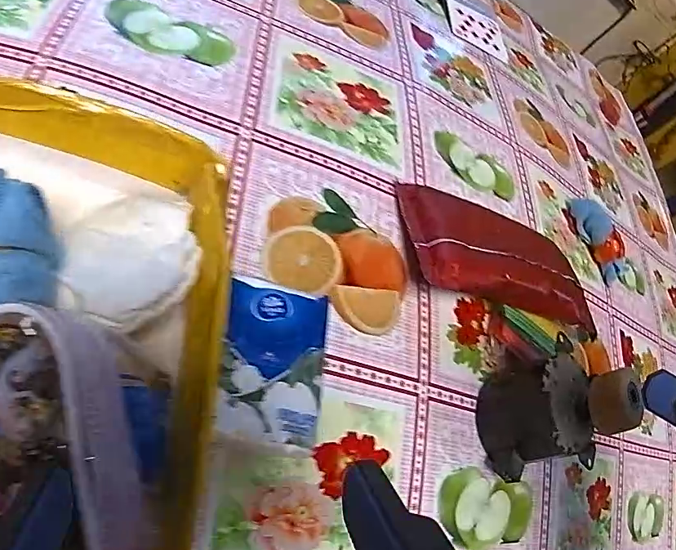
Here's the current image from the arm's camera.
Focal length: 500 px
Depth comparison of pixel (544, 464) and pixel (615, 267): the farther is pixel (615, 267).
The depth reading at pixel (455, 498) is 26 centimetres.
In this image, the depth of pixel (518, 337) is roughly 31 centimetres.
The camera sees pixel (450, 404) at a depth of 28 centimetres.
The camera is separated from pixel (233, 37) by 31 centimetres.
